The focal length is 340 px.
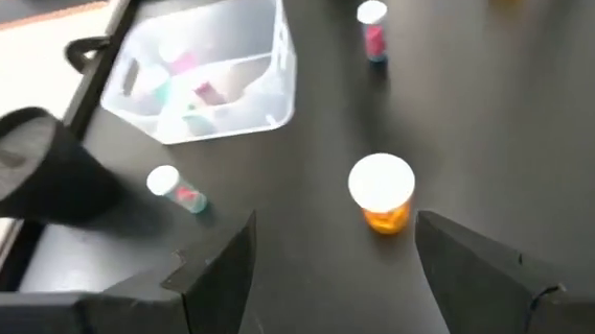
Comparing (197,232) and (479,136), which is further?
(197,232)

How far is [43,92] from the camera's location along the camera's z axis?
6.864ft

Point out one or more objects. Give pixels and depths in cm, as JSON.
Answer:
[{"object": "amber bottle", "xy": [382, 191], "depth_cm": 23.9}]

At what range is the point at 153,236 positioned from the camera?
357mm

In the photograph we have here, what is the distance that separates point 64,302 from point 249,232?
0.194 ft

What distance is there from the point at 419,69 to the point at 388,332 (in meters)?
0.261

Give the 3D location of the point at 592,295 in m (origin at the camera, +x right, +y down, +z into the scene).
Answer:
(0.048, 0.021, 0.053)

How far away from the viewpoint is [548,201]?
0.262 meters

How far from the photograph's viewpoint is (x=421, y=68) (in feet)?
1.177

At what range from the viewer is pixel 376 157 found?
252mm

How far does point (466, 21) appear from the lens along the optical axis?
0.372 m

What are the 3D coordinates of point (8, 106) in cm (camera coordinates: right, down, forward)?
(-178.4, -37.3, 212.5)

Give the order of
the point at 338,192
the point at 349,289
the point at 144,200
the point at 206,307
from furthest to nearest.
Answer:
the point at 144,200, the point at 338,192, the point at 349,289, the point at 206,307

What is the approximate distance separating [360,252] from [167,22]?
1.128 feet

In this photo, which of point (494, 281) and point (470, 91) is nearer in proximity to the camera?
point (494, 281)

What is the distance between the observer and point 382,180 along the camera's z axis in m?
0.242

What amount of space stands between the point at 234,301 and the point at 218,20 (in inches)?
15.29

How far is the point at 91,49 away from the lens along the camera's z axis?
53.8 centimetres
